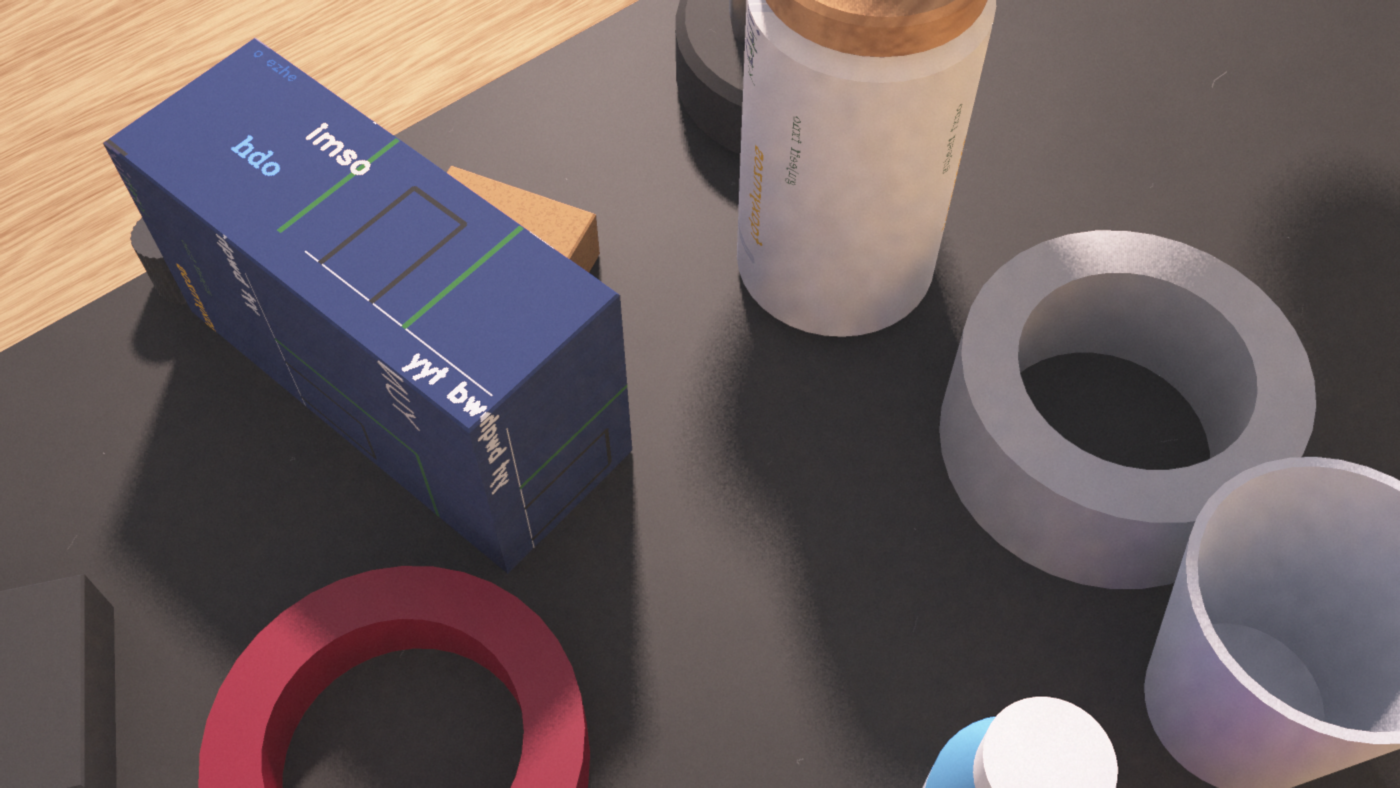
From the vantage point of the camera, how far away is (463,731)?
42.9 centimetres

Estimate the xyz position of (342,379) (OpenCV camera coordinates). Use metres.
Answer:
(-0.112, -0.005, 0.432)

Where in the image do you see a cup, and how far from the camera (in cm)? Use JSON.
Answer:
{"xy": [1286, 626], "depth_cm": 43.5}

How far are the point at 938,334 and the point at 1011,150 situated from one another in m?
0.10

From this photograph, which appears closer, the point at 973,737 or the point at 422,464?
the point at 973,737

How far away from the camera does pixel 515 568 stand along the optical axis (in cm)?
45.8

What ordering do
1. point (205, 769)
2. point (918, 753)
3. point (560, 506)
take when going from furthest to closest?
1. point (560, 506)
2. point (918, 753)
3. point (205, 769)

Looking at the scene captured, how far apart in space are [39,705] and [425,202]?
186 millimetres

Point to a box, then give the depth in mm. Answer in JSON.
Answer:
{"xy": [385, 297], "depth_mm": 403}

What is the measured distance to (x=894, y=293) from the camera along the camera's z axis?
1.596ft

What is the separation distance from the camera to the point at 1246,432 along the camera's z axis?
0.43 meters

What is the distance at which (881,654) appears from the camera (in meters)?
0.44

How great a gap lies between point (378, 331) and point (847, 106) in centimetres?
15.1

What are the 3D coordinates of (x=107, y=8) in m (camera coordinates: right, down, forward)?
(-0.629, -0.409, 1.467)

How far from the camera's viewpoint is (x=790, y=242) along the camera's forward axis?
465 millimetres

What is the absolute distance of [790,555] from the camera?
46.1 cm

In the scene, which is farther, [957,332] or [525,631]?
[957,332]

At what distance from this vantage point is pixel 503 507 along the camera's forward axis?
16.71 inches

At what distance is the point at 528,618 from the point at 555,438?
56 millimetres
